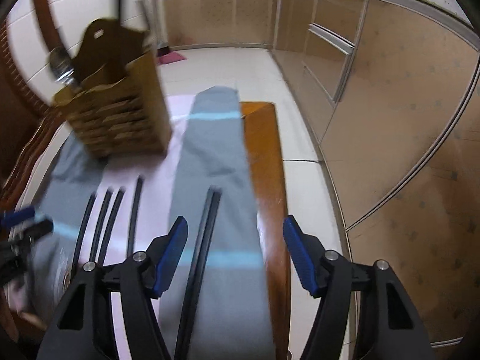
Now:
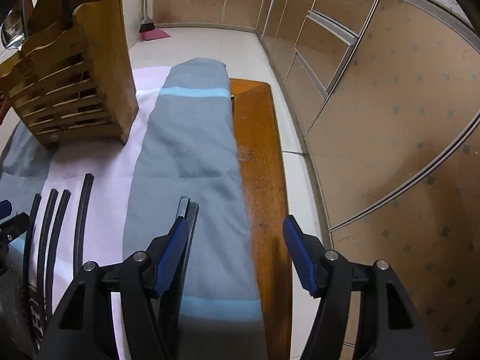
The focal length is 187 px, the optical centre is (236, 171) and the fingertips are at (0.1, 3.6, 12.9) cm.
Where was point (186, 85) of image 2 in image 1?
[208, 110]
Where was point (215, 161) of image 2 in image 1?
[232, 162]
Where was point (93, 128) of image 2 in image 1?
[141, 145]
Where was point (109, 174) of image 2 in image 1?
[156, 176]
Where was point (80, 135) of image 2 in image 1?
[128, 150]
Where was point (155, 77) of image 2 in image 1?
[183, 104]
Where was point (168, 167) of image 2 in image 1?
[199, 169]
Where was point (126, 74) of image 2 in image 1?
[164, 105]
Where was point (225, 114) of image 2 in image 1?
[238, 130]
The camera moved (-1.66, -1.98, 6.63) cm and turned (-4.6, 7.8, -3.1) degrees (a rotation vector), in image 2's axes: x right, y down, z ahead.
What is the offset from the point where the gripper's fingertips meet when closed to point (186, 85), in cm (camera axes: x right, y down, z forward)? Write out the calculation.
Same point in image 1: (208, 110)
Lens distortion: too large to triangulate
Depth by eye ≈ 20.3 cm
Right of the camera ≈ -6.1 cm
Down from the camera ≈ -10.5 cm
Offset = (right, down, depth) − fingertips = (-6.1, -10.5, 20.3) − (0.1, 3.6, 12.9) = (-6.2, -14.1, 7.4) cm
Between the fingers? no
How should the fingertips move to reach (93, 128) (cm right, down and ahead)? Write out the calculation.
Same point in image 1: (141, 145)
Lens distortion: too large to triangulate
Depth by eye ≈ 13.5 cm
Right of the camera ≈ -13.6 cm
Down from the camera ≈ -4.1 cm
Offset = (right, down, depth) − fingertips = (-13.6, -4.1, 13.5) − (0.1, 3.6, 12.9) = (-13.7, -7.7, 0.6) cm
Between the fingers? no
